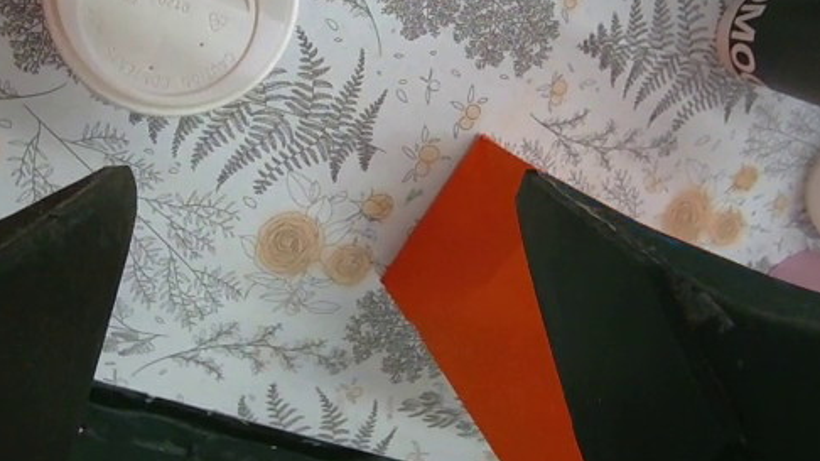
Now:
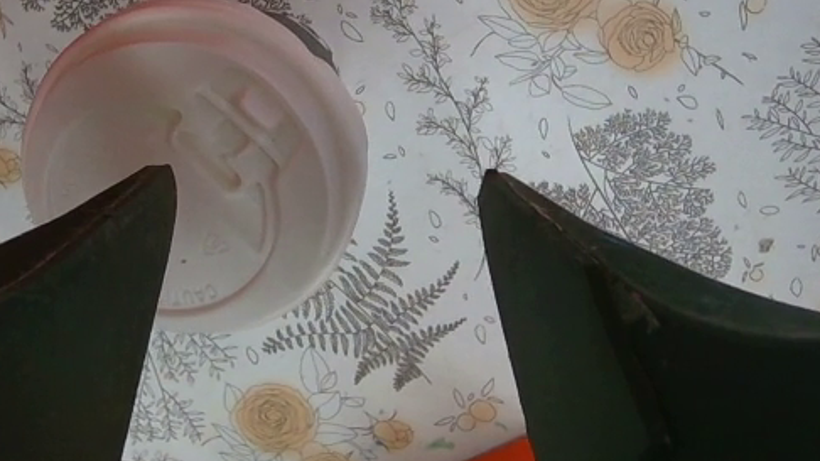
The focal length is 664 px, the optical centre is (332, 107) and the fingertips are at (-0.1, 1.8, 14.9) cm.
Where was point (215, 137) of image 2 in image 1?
out of view
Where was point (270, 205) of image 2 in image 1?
out of view
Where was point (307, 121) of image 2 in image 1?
out of view
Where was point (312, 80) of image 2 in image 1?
out of view
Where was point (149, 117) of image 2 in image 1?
out of view
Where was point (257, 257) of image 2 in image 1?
[249, 15]
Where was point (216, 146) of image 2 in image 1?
out of view
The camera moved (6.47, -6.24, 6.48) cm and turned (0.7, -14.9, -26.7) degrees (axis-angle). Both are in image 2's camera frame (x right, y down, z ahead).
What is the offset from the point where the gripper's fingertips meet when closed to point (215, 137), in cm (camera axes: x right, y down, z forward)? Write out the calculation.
Match in image 1: out of view, so can't triangulate
Depth ≈ 15.9 cm
Right of the camera = (x - centre x) * depth / focal length = (215 - 332) * 15.9 / 664 = -2.8 cm
Down from the camera = (y - centre y) * depth / focal length = (137 - 107) * 15.9 / 664 = 0.7 cm
From the fingertips = (right, down, depth) - fingertips = (-2.8, 0.7, 15.9) - (-0.1, 1.8, 14.9) = (-2.7, -1.1, 1.0) cm
Between the fingers? maybe
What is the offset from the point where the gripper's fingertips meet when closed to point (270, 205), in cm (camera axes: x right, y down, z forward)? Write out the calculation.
Match in image 1: out of view, so can't triangulate
Depth ≈ 16.2 cm
Right of the camera = (x - centre x) * depth / focal length = (270 - 332) * 16.2 / 664 = -1.5 cm
Down from the camera = (y - centre y) * depth / focal length = (205 - 107) * 16.2 / 664 = 2.4 cm
From the fingertips = (right, down, depth) - fingertips = (-1.5, 2.4, 16.2) - (-0.1, 1.8, 14.9) = (-1.4, 0.6, 1.3) cm
Between the fingers? maybe
